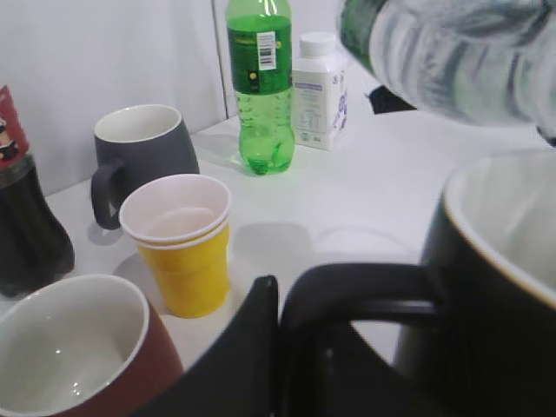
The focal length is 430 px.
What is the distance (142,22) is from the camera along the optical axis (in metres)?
0.482

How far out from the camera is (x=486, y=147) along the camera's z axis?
20.18 inches

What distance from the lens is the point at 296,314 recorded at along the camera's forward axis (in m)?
0.085

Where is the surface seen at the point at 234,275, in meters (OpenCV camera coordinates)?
(-0.035, 0.067, 0.349)

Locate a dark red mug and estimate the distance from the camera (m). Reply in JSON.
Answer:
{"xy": [77, 357], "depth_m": 0.247}

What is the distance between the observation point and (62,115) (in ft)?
1.477

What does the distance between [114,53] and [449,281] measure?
1.554 ft

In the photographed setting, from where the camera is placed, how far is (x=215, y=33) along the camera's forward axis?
56.7 cm

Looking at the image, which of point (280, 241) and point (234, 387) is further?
point (280, 241)

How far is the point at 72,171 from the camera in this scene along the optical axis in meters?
0.479

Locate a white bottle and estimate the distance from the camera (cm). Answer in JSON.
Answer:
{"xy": [318, 90], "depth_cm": 50.5}

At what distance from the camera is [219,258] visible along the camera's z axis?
292 mm

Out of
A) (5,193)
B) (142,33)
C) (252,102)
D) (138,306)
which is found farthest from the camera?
(142,33)

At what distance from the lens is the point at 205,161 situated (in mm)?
526

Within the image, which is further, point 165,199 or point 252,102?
point 252,102

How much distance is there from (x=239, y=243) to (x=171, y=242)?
133mm

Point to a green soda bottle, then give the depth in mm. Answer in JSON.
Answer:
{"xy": [261, 83], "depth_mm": 427}

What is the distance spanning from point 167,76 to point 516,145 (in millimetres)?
430

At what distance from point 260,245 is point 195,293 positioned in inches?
3.92

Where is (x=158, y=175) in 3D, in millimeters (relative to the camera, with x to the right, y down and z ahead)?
(-108, -17, 387)

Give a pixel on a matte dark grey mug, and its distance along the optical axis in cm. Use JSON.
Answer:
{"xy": [138, 156], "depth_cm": 37.1}
